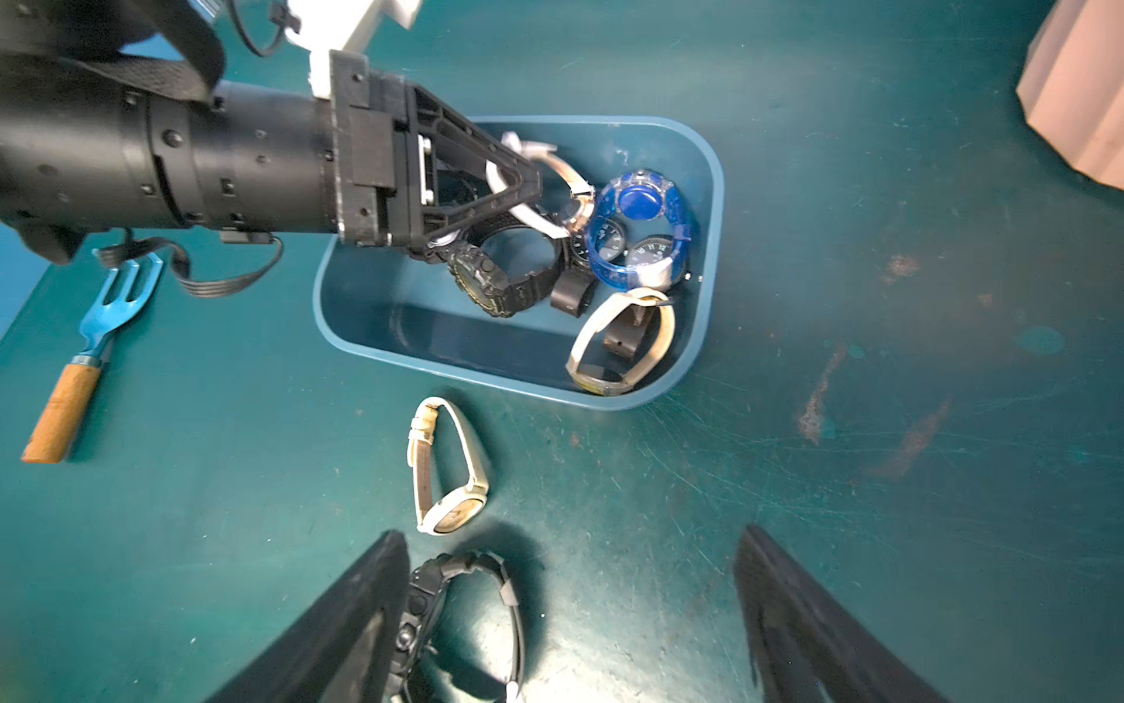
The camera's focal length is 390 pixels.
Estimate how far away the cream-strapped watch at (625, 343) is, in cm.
22.8
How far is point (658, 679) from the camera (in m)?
0.203
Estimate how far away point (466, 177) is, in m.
0.238
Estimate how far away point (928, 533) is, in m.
0.197
